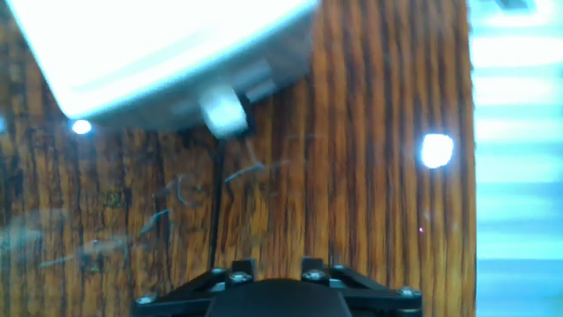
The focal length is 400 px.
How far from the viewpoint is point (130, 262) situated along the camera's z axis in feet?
1.420

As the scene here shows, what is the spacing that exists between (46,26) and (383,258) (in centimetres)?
36.6

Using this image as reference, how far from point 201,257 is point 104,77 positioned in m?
0.261

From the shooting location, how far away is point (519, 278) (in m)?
0.428

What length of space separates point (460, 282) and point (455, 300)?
0.021 meters

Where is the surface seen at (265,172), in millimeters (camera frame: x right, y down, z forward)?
(-21, 19, 430)

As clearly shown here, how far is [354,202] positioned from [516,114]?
19.6cm

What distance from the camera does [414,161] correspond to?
428mm

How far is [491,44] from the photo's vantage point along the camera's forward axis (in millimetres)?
425

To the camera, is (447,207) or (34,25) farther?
(447,207)

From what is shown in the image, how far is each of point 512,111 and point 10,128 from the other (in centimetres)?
53.9

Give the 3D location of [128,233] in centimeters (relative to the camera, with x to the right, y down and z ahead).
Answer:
(-16.8, 8.5, 43.2)

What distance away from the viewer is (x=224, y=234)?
431mm

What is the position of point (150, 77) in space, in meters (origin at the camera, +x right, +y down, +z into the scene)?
(-0.074, -0.043, 0.221)

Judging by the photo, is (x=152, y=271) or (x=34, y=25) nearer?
(x=34, y=25)

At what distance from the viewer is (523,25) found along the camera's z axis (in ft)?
1.394

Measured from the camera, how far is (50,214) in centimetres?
43.3

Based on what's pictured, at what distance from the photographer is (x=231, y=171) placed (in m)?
0.430

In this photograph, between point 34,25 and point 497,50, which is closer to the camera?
point 34,25

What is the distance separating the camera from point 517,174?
42.7 centimetres

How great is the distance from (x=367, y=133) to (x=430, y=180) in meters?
0.085
